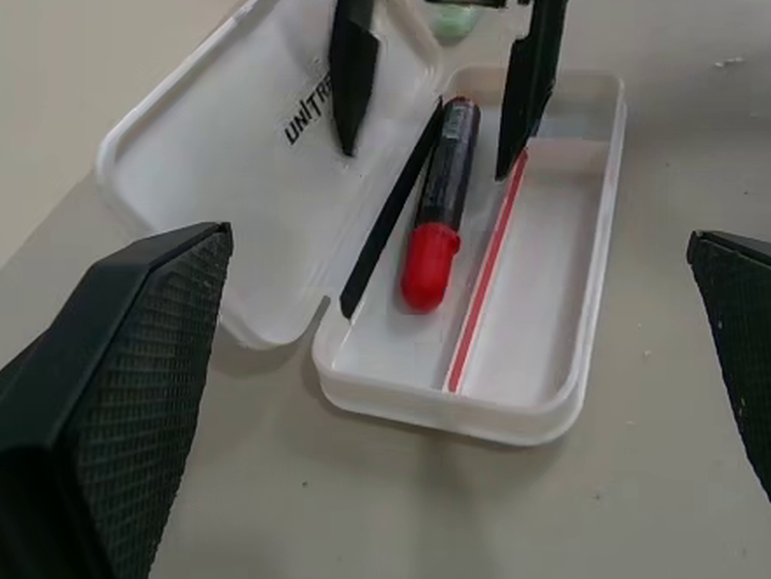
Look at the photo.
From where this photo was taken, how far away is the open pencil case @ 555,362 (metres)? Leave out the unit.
0.222
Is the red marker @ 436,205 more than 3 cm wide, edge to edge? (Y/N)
N
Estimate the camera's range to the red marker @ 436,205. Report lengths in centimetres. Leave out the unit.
26.5
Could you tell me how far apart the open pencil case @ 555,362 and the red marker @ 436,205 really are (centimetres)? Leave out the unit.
7.6
